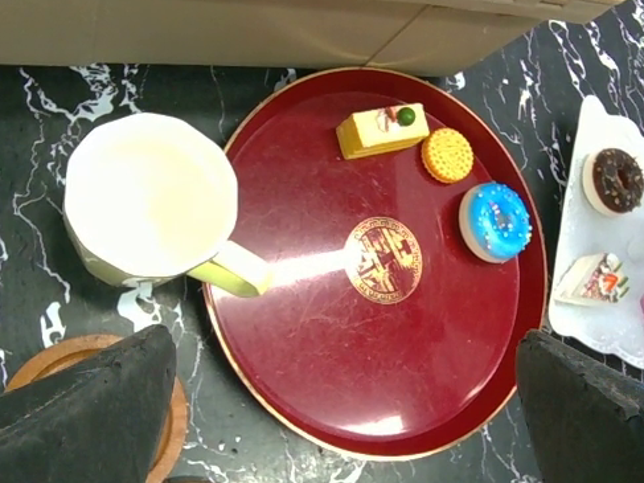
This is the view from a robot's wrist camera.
Seen from the wrist camera, if a straight sideways move brings the gripper against the blue doughnut, which side of the blue doughnut, right or left, stays untouched?
[A] right [B] left
A
Would someone who claims the blue doughnut lies right of the image centre be mistaken?
[A] yes [B] no
B
